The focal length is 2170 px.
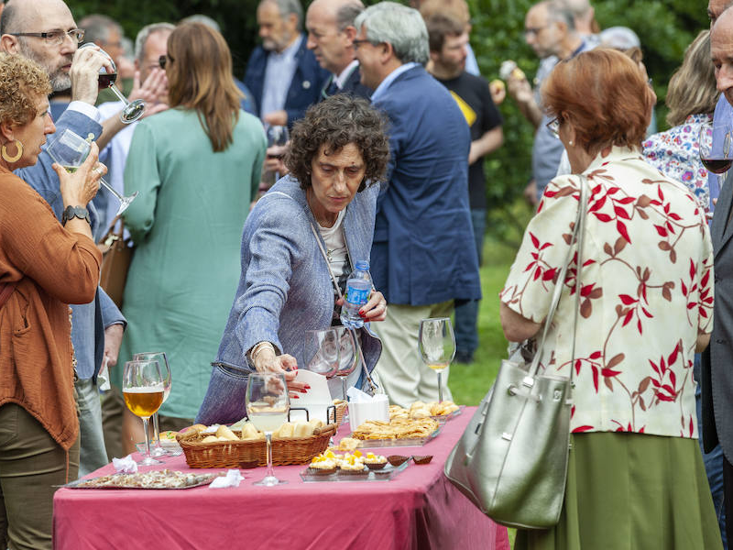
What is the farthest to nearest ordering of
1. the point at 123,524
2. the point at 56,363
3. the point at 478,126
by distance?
the point at 478,126, the point at 56,363, the point at 123,524

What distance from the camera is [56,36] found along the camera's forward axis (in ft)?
27.0

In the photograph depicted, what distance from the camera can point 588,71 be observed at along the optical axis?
18.5 ft

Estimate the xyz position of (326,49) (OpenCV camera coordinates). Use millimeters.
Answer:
(-245, -1382, 13308)

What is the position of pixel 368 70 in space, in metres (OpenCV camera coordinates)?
(0.01, -1.12, 11.86)

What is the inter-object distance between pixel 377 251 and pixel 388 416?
202 inches

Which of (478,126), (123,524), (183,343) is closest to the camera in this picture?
(123,524)

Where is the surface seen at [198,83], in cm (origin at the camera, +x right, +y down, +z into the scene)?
(-81, -92, 1043)

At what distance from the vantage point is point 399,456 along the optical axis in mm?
5745

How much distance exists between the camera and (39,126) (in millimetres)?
6610

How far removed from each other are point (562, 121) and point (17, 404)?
5.83 ft

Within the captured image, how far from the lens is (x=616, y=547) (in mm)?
5536

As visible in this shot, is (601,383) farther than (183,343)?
No

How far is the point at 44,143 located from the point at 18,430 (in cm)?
105

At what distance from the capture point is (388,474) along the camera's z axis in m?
5.40

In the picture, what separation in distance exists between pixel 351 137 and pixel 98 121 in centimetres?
87

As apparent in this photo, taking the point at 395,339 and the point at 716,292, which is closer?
the point at 716,292

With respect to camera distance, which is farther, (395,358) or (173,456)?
(395,358)

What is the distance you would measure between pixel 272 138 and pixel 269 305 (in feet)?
16.2

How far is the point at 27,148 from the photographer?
6.59 m

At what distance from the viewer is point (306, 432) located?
592 centimetres

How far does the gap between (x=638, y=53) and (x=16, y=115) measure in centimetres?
453

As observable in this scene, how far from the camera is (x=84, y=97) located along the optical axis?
7582 mm
